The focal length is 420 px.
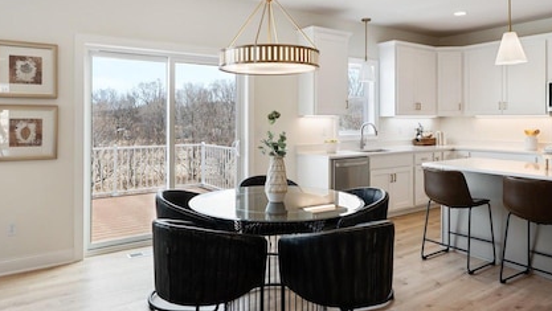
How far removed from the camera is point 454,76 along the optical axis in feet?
21.1

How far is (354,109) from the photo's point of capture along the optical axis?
6.04 m

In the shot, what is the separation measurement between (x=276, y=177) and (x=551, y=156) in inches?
92.8

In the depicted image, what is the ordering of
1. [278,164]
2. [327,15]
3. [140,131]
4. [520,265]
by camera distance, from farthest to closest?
[327,15], [140,131], [520,265], [278,164]

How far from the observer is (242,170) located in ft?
16.1

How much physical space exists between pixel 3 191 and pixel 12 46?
1.24 m

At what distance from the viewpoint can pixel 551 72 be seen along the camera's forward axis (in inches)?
213

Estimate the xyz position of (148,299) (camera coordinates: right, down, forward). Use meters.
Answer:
(-0.92, 1.04, 3.11)

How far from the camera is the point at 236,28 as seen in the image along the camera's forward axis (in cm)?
471

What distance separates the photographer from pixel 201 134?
469cm

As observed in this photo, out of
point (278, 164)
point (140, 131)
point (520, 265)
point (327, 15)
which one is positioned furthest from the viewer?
point (327, 15)

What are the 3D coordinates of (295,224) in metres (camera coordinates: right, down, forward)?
(0.12, 0.40, 2.50)

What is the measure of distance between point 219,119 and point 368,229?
9.82 feet

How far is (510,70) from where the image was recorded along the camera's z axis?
583cm

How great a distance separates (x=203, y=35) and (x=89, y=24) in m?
1.15

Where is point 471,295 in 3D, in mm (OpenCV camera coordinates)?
(1485, 1055, 3223)

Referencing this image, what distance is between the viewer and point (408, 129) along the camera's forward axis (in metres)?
6.62

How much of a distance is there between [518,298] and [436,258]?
92cm

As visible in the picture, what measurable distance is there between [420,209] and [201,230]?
4566 mm

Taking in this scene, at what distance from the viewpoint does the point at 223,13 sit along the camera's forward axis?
4.62 metres

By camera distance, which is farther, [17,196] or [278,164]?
[17,196]

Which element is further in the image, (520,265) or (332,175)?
(332,175)

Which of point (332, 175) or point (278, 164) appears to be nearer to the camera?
point (278, 164)
